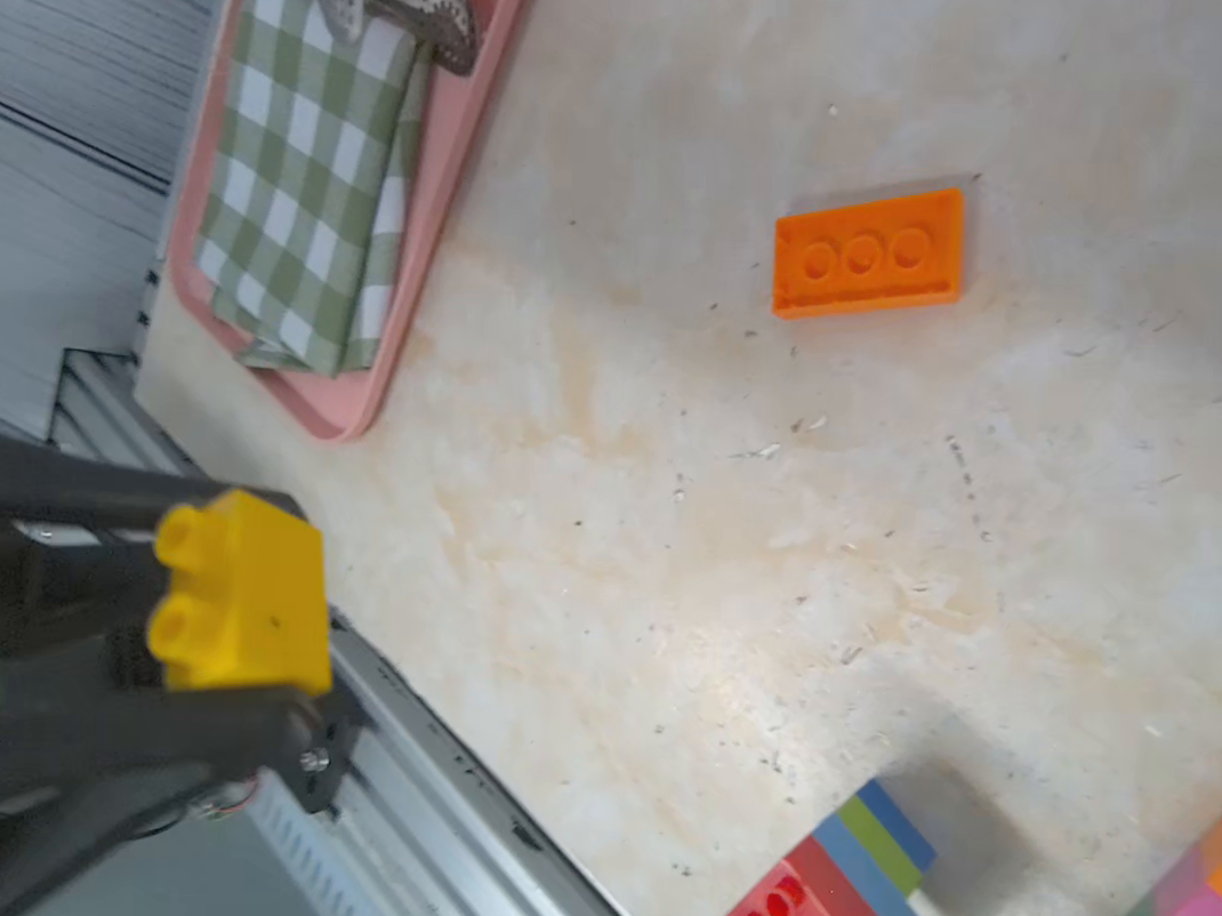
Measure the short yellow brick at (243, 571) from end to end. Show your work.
Actual size ≈ 2.9 cm
Edge pixels: (238, 686), (247, 494)
Apparent size = √((247 - 238)² + (686 - 494)²) = 192 px
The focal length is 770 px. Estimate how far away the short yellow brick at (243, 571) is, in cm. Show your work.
Distance from the camera = focal length · actual size / apparent size = 770 · 2.9 / 192 = 11.6 cm
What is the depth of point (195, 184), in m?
0.477
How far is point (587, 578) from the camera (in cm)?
33.6
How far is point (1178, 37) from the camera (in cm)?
22.0
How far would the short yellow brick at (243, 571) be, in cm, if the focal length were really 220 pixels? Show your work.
Distance from the camera = focal length · actual size / apparent size = 220 · 2.9 / 192 = 3.3 cm
